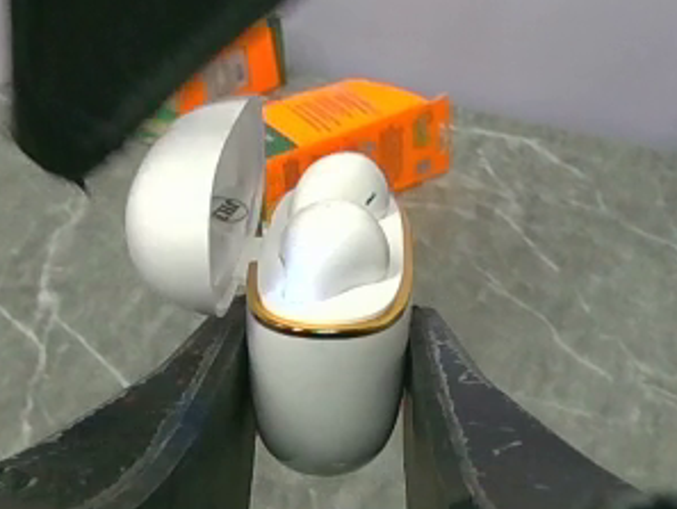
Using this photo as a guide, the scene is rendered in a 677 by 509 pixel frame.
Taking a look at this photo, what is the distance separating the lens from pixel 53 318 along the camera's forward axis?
0.587 metres

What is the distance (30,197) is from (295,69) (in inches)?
12.99

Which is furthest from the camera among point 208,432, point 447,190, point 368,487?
point 447,190

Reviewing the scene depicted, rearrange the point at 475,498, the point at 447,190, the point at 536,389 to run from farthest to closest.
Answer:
the point at 447,190 > the point at 536,389 > the point at 475,498

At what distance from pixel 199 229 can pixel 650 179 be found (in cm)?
63.1

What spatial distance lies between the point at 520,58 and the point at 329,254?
0.711 m

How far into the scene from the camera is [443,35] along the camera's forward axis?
0.813 m

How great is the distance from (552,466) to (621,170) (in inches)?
25.83

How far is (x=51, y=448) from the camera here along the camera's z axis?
0.088 meters

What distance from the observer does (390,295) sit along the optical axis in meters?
0.119

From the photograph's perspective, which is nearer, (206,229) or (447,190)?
(206,229)

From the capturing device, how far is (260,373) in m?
0.124

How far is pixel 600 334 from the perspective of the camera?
1.797 ft

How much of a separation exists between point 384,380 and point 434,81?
75.0 centimetres

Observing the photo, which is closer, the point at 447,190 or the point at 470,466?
the point at 470,466

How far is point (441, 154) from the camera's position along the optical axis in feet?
2.260

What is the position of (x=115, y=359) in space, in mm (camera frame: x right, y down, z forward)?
(-135, 63, 551)

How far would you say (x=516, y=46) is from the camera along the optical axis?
782 mm

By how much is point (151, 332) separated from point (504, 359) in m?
0.221

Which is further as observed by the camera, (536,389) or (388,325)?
(536,389)

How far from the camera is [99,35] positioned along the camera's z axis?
0.424ft

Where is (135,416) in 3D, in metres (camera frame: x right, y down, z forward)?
(-0.022, 0.017, 0.097)

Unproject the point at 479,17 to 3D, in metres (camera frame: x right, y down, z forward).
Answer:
(0.127, -0.212, 0.785)
